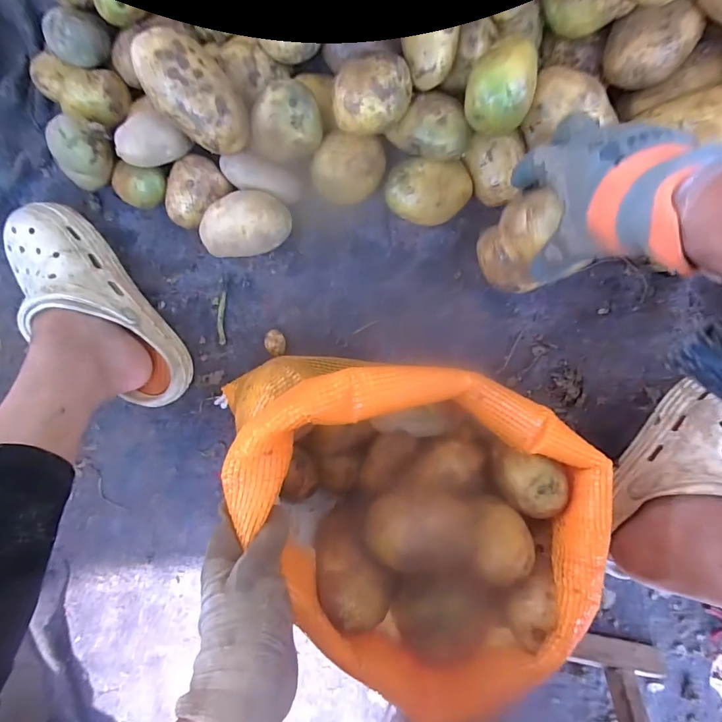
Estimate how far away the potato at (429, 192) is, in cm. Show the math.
Endpoints: (384, 192), (472, 192)
True size ≈ 9.6 cm
Size in pixels = 472 - 384 = 88 px
Focal length ≈ 410 px
Distance = focal length · true size / size in pixels = 410 · 9.6 / 88 = 44.7 cm
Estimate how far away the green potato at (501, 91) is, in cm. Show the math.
Endpoints: (514, 34), (492, 135)
True size ≈ 9.1 cm
Size in pixels = √((514 - 492)² + (135 - 34)²) = 103 px
Distance = focal length · true size / size in pixels = 410 · 9.1 / 103 = 36.2 cm
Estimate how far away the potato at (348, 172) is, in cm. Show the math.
Endpoints: (311, 167), (386, 167)
True size ≈ 8.2 cm
Size in pixels = 386 - 311 = 75 px
Distance = focal length · true size / size in pixels = 410 · 8.2 / 75 = 44.8 cm
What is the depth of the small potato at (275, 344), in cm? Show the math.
Endpoints: (275, 329), (275, 356)
True size ≈ 3.2 cm
Size in pixels = 356 - 329 = 27 px
Distance = focal length · true size / size in pixels = 410 · 3.2 / 27 = 48.6 cm
